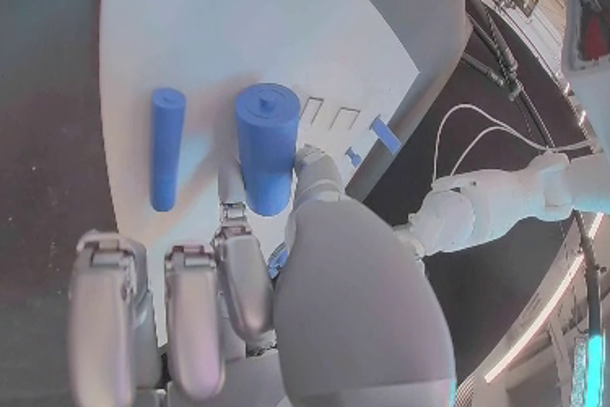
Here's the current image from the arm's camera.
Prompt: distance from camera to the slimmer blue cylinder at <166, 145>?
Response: 3.2 inches

